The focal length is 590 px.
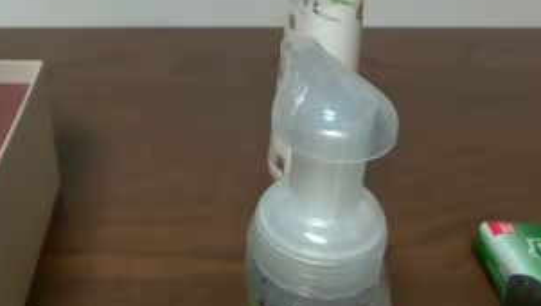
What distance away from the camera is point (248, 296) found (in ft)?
0.63

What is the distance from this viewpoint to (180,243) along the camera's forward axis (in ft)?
1.14

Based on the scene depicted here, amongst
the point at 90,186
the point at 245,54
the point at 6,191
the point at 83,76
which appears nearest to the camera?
the point at 6,191

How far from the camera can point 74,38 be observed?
1.859ft

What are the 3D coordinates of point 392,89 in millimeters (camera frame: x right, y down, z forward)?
(105, -56, 519)

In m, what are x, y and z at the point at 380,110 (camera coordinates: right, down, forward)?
(0.030, -0.012, 0.164)

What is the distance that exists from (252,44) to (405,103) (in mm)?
167

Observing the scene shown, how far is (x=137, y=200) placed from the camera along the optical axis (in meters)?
0.38

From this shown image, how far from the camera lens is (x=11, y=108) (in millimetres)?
337

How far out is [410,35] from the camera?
24.29 inches

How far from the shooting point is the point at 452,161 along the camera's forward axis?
1.436 ft

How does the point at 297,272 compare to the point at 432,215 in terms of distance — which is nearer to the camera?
the point at 297,272

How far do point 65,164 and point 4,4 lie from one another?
0.26 m

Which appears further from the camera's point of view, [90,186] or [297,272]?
[90,186]

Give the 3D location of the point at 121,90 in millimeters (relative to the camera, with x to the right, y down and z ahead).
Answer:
(-128, -53, 488)

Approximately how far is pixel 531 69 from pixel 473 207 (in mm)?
236

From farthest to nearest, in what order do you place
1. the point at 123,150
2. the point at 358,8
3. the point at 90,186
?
the point at 123,150 > the point at 90,186 > the point at 358,8

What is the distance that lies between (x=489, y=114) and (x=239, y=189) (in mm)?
230

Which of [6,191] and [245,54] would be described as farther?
[245,54]

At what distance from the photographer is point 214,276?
330mm

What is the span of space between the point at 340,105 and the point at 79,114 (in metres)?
0.34

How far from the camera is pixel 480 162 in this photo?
1.437 ft

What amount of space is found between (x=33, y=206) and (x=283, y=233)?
0.625ft
